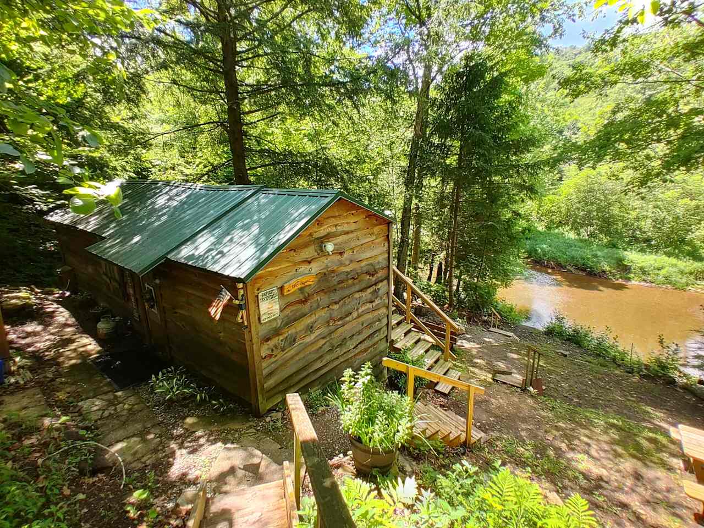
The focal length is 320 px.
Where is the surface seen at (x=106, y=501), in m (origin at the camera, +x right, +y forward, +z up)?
(-2.71, 3.47, -2.62)

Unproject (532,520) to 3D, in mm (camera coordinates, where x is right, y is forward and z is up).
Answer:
(1513, 2639, -2149)

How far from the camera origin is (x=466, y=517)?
9.91 feet

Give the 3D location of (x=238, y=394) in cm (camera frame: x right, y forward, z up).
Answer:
(-183, 509, -211)

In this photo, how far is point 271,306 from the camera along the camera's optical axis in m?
4.73

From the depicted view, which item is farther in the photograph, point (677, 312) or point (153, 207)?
point (677, 312)

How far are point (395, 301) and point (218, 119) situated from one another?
780cm

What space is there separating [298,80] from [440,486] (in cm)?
880

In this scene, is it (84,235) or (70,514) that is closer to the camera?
(70,514)

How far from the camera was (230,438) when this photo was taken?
4.45m

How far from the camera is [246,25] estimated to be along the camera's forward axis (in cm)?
761

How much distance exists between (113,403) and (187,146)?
306 inches

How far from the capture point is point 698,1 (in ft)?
24.6

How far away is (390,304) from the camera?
739cm

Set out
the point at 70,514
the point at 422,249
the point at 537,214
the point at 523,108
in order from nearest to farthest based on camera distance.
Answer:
1. the point at 70,514
2. the point at 523,108
3. the point at 422,249
4. the point at 537,214

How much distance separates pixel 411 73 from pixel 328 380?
8.18m

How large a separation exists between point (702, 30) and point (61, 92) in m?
15.8

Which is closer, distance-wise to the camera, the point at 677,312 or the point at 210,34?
the point at 210,34

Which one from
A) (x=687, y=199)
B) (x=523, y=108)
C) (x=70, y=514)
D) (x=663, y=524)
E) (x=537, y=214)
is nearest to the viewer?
(x=70, y=514)

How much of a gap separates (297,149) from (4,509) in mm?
9881

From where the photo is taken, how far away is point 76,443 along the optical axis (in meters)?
4.20

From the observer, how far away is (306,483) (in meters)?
3.57

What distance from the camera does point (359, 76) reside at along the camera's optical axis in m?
8.02
